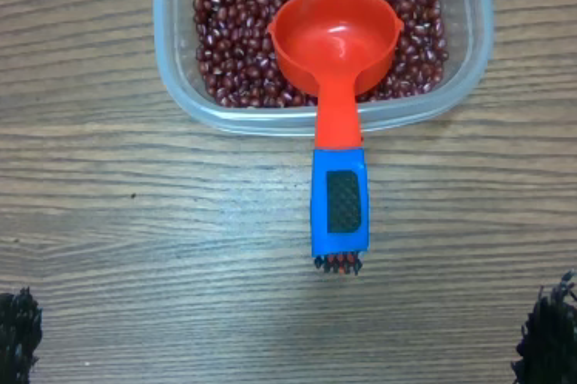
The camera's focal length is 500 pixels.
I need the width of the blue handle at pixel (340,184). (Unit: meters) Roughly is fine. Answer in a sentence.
In reality, the blue handle at pixel (340,184) is 0.02m wide.

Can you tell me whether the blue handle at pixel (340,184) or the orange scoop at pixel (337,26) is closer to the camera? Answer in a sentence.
Depth-wise, of the blue handle at pixel (340,184) and the orange scoop at pixel (337,26), the nearer is the blue handle.

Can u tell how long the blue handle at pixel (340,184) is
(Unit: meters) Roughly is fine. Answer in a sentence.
The span of the blue handle at pixel (340,184) along its longest direction is 0.04m.

